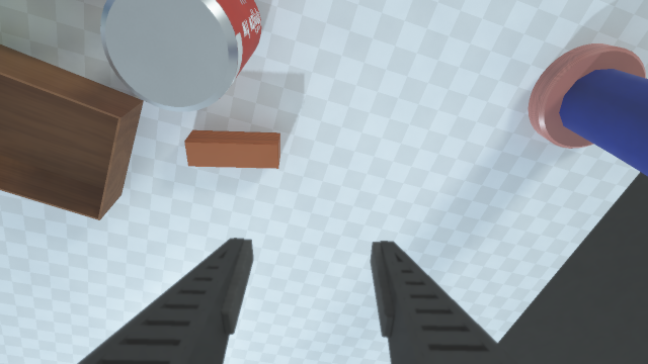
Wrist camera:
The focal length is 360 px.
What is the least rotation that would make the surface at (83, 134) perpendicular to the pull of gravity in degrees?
0 deg.

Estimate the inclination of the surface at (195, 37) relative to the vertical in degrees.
90 deg.

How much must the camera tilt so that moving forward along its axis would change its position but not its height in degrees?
60 deg.

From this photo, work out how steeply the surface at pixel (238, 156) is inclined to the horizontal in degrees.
0 deg.

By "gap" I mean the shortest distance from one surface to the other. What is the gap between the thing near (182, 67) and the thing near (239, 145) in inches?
2.3 inches.

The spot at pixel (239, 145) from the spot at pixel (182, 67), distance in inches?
5.0 inches.

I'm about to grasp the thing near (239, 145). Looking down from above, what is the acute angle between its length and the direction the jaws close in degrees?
2 deg.

